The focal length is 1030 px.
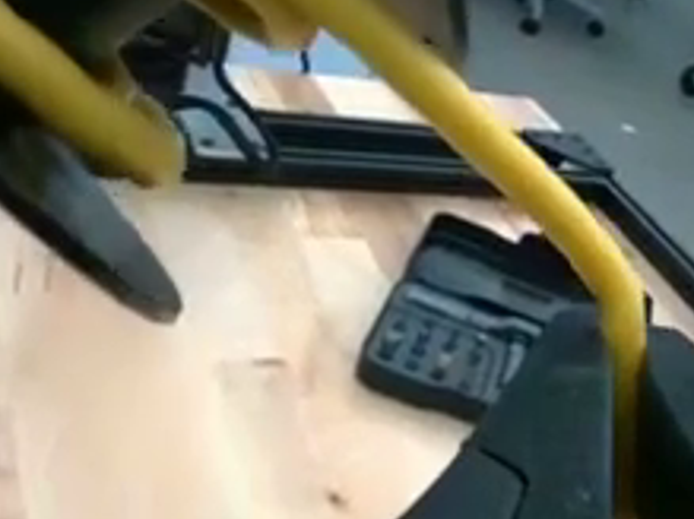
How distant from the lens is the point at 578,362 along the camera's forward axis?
0.302ft

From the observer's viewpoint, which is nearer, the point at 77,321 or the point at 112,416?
the point at 112,416

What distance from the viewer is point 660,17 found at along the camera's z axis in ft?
13.715

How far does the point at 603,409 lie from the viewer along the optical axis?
8.3 centimetres

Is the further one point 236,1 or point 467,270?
point 467,270

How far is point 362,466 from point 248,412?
61 millimetres

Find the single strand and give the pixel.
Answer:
(603, 295)

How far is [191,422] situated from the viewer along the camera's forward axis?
0.499 meters

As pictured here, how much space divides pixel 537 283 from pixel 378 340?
146 millimetres

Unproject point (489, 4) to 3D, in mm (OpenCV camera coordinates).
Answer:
(523, -934, 3675)

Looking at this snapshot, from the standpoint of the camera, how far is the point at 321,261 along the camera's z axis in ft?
2.093

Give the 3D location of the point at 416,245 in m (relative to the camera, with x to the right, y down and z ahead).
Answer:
(0.046, -0.009, 0.648)

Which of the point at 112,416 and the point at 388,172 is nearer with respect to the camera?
the point at 112,416

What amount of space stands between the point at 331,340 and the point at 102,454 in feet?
0.481

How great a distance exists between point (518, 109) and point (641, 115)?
7.985 feet

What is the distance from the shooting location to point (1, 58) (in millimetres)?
79

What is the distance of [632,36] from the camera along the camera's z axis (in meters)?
3.824

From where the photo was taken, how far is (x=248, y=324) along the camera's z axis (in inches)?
22.38
